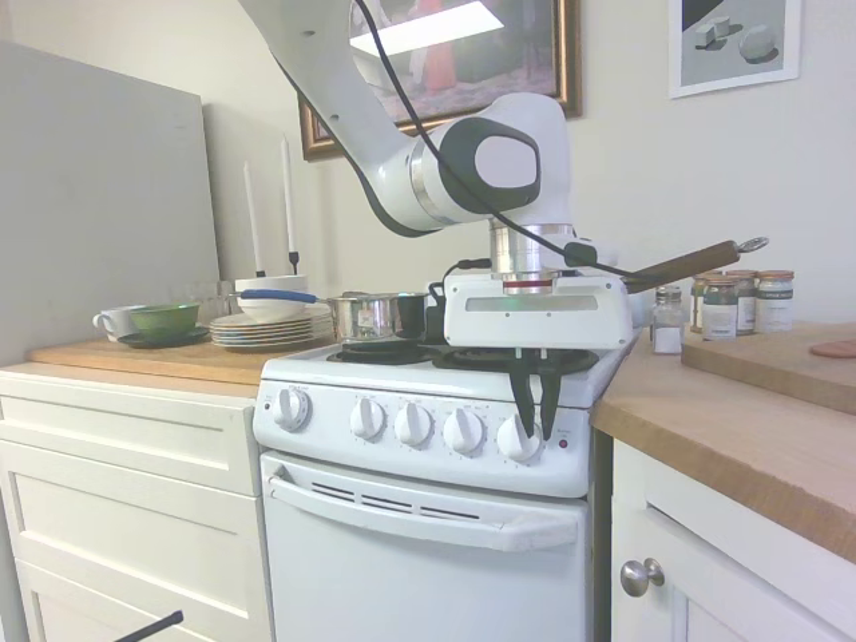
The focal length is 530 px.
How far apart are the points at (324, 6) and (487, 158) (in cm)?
17.2
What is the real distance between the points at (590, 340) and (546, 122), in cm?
21.4
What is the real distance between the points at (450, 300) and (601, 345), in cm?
16.8
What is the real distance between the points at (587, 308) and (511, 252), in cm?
9.3
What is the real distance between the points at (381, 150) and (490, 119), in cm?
12.5
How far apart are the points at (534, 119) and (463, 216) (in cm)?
12.1
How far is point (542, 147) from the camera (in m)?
0.503
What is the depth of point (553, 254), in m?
0.509
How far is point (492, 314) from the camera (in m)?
0.566
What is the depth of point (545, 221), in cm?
51.2
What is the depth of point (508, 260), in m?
0.526
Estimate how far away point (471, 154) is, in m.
0.447
